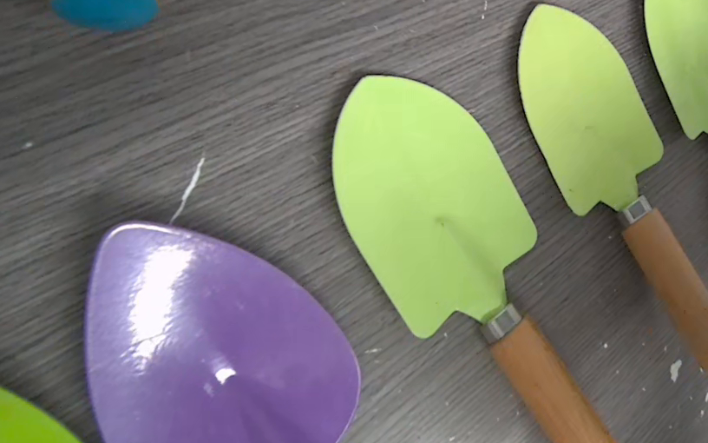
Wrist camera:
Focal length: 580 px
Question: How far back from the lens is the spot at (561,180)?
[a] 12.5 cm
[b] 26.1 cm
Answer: [b] 26.1 cm

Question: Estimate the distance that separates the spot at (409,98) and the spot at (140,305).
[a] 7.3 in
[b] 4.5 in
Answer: [b] 4.5 in

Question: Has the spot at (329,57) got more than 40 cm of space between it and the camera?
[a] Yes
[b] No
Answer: [b] No

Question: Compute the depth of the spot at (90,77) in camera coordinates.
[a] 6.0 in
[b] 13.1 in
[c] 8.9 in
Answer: [c] 8.9 in

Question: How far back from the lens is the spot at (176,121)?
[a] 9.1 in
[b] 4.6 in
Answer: [a] 9.1 in

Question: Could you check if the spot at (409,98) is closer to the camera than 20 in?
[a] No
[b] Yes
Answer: [b] Yes

